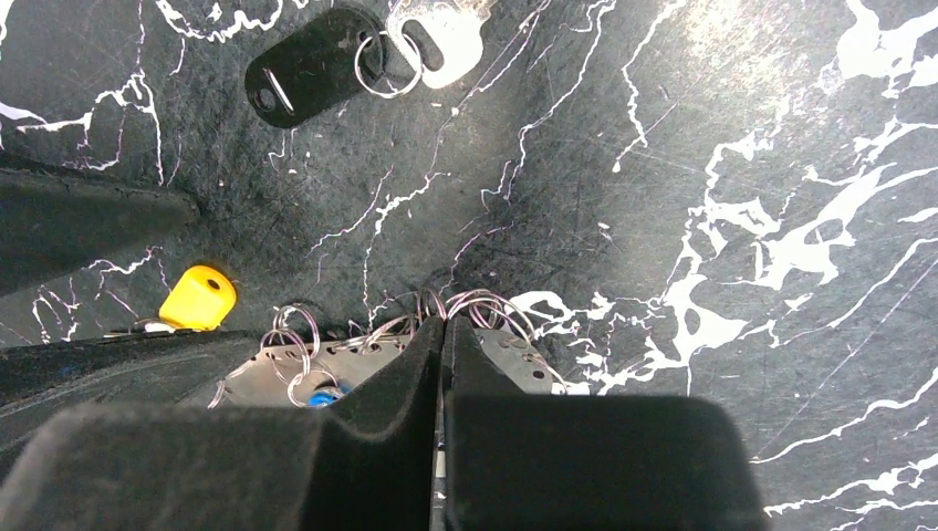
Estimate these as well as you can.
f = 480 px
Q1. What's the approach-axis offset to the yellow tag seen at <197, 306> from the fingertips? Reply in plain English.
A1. 1.3 in.

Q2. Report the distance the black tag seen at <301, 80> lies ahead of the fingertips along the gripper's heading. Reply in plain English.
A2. The black tag seen at <301, 80> is 1.9 in ahead.

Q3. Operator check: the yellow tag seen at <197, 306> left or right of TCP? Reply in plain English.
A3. Left for the yellow tag seen at <197, 306>.

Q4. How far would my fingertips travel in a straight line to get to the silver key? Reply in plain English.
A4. roughly 3.2 in

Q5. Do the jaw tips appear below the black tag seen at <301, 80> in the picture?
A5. Yes.

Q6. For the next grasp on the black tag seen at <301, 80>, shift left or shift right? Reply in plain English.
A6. The answer is left.

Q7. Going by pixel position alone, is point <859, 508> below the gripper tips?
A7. Yes.

